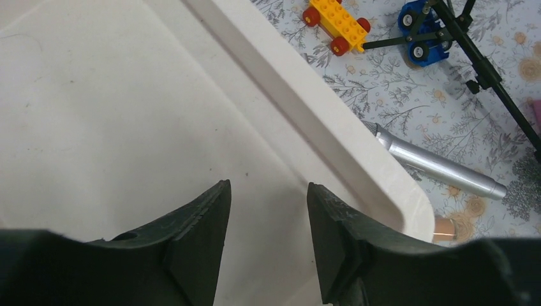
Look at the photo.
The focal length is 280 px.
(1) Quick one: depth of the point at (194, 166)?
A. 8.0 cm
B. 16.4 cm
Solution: B. 16.4 cm
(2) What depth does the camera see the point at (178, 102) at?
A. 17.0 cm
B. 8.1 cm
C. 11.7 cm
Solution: A. 17.0 cm
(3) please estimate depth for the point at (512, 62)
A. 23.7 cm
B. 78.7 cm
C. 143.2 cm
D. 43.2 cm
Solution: D. 43.2 cm
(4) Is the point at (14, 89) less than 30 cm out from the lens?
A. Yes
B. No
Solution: A. Yes
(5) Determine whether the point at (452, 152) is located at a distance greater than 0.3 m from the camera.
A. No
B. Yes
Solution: B. Yes
